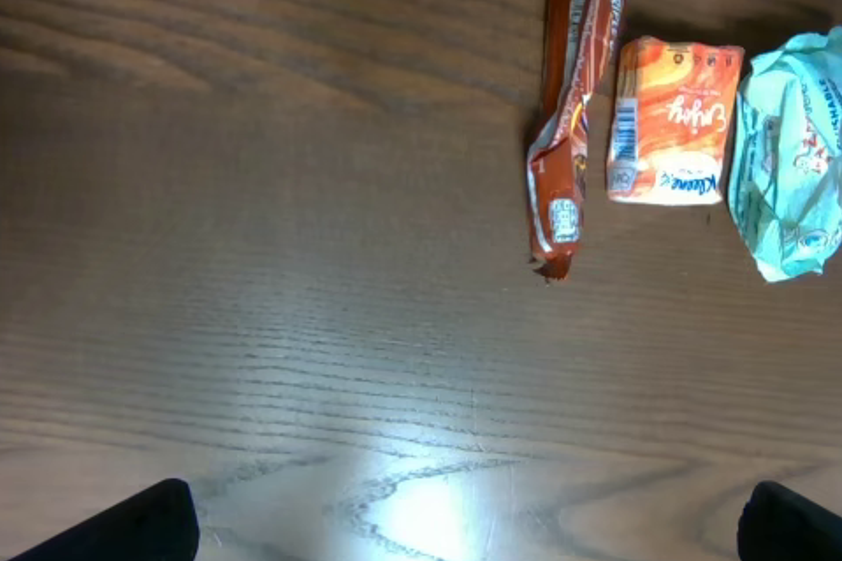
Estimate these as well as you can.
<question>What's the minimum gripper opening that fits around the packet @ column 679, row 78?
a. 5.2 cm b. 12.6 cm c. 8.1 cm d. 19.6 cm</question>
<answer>a</answer>
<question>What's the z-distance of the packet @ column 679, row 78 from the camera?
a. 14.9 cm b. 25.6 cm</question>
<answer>b</answer>
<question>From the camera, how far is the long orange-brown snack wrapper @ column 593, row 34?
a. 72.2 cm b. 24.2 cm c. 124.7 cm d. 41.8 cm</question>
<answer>b</answer>
